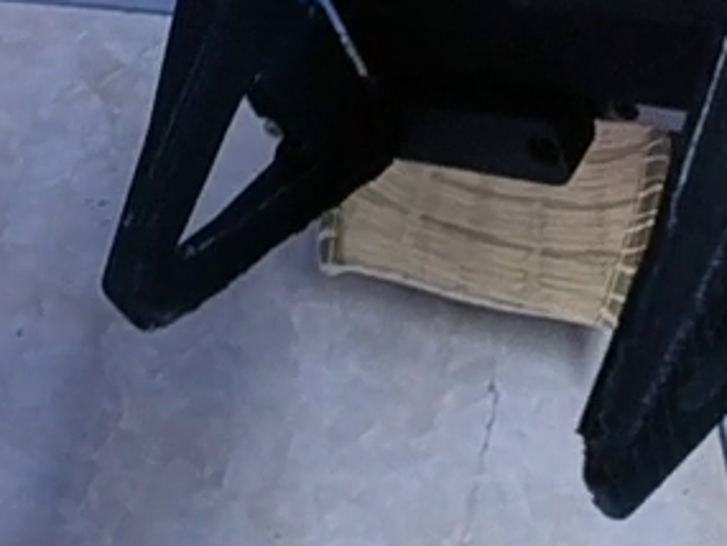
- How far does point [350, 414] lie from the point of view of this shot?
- The camera is 32.8 cm from point [350, 414].
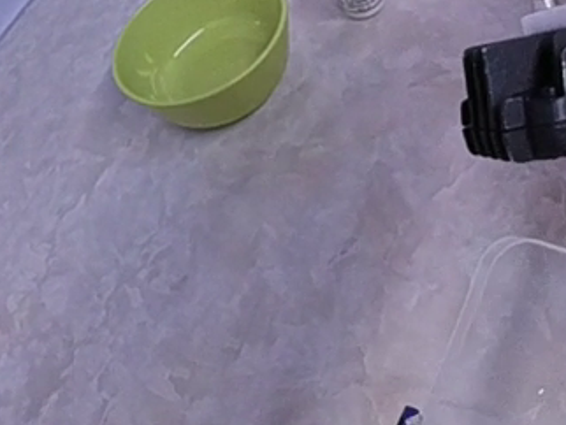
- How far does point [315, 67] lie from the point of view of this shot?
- The camera is 37.7 cm from point [315, 67].
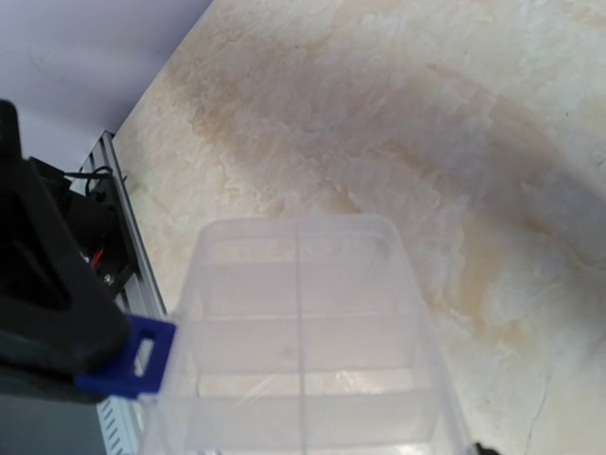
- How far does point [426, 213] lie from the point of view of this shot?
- The camera is 28.3 cm from point [426, 213].
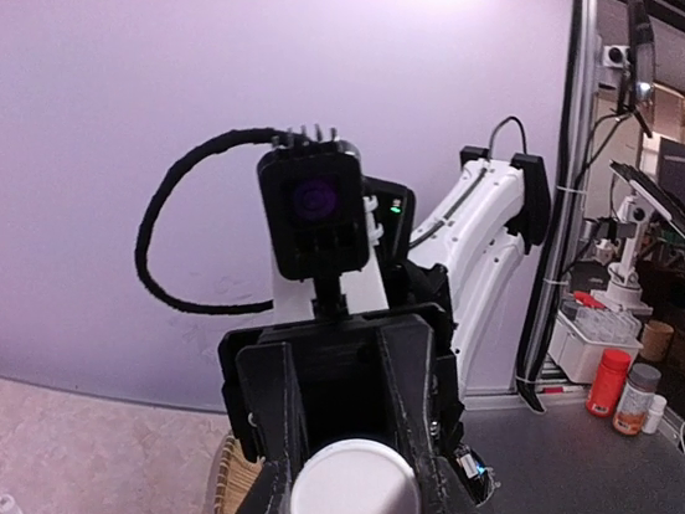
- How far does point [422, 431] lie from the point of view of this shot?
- The camera is 11.9 cm from point [422, 431].
